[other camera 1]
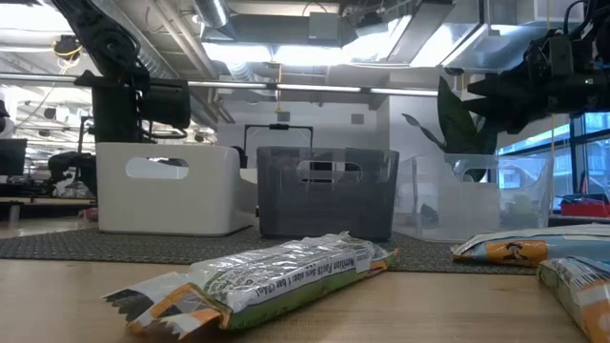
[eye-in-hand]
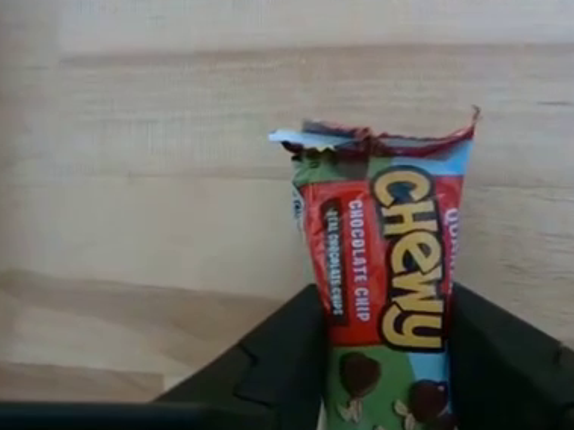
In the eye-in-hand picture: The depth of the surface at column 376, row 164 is 8.7 centimeters.
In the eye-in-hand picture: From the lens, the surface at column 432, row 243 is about 8.4 centimeters away.
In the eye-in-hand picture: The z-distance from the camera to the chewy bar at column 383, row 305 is 8.5 centimeters.
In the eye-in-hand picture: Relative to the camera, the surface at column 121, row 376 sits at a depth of 11.6 centimeters.
